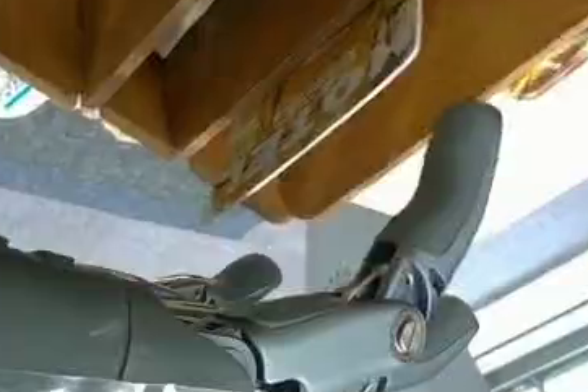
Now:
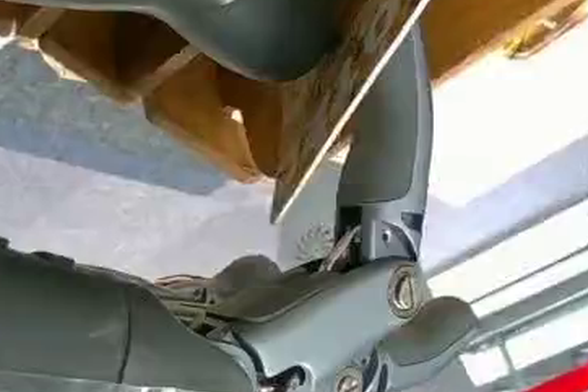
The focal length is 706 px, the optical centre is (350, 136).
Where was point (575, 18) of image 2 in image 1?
[579, 59]
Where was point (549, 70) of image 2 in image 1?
[559, 109]
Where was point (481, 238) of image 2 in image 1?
[513, 276]
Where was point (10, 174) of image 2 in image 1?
[45, 223]
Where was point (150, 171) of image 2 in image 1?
[180, 217]
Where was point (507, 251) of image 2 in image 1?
[540, 289]
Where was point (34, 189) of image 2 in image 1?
[69, 237]
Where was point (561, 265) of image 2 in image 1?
out of view
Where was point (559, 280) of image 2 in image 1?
out of view
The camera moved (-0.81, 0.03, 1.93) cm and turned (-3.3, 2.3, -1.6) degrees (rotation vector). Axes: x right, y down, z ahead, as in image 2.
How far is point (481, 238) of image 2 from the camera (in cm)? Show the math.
Match in image 1: (513, 276)
Lens distortion: small
With the camera's turn undone = (513, 276) rotated by (3.3, -2.3, 1.6) degrees = (479, 237)
Disparity in x = 479 − 481 = -2 px, too small to triangulate
Depth ≈ 329.2 cm
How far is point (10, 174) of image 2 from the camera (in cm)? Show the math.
Match in image 1: (45, 223)
Lens distortion: small
With the camera's turn undone = (45, 223) rotated by (3.3, -2.3, 1.6) degrees = (11, 174)
Disparity in x = 11 − 10 = 1 px, too small to triangulate
Depth ≈ 169.6 cm
